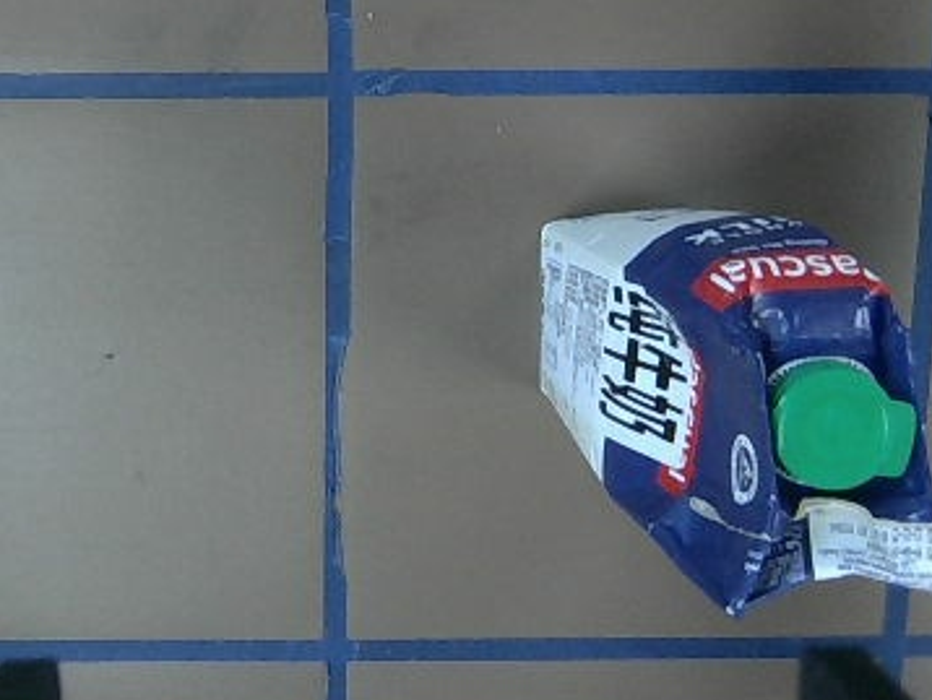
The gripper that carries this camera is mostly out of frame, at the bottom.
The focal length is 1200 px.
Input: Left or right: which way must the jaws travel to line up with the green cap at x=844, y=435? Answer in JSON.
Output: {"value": "right"}
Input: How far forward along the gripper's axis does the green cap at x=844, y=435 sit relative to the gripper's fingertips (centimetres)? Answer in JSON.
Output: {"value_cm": 14}
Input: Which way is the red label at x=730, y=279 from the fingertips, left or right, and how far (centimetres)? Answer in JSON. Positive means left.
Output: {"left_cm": -9}
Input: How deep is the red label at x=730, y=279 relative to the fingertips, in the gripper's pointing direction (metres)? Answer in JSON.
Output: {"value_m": 0.17}
